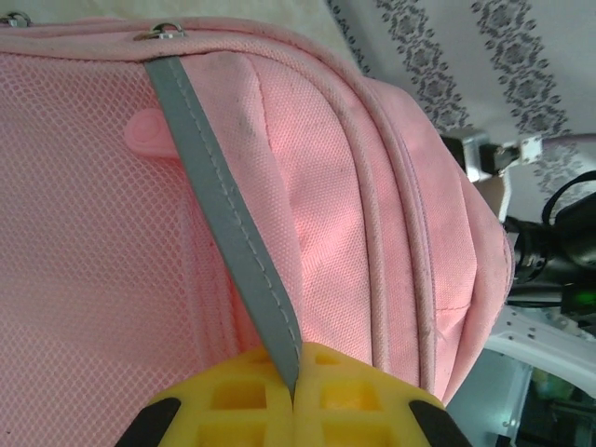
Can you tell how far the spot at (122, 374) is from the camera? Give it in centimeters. 10.1 centimeters from the camera.
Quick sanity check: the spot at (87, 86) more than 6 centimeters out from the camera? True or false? true
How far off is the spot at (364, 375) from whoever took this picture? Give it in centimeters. 7.3 centimeters.
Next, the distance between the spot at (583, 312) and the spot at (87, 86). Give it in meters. Around 0.392 meters, point to point.
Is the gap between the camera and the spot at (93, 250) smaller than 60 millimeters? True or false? false
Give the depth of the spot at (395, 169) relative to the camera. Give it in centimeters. It's about 13.7 centimeters away.
